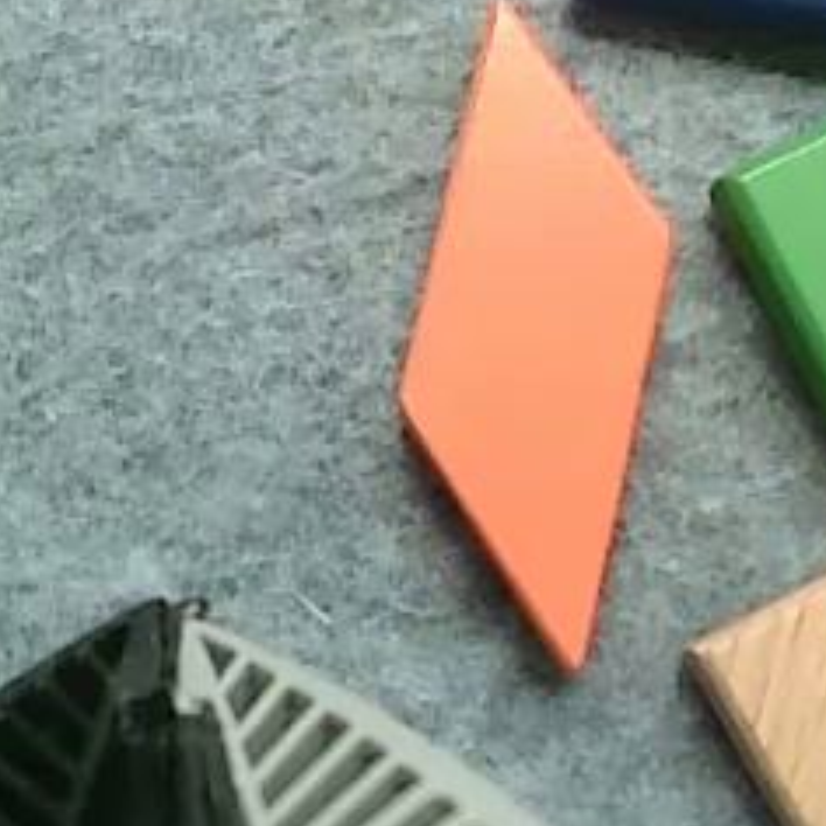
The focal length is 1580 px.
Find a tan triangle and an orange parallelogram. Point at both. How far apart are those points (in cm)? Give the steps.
Tan triangle: at (817, 680), depth ≈ 16.4 cm
Orange parallelogram: at (547, 278), depth ≈ 17.1 cm
Difference across the image ≈ 5.0 cm
Depth difference = 17.1 - 16.4 = 0.7 cm
Straight-line distance = √(difference across the image² + depth difference²) = √(5.0² + 0.7²) = 5.0 cm
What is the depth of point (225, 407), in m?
0.182
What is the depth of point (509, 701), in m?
0.174
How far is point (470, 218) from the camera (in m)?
0.173
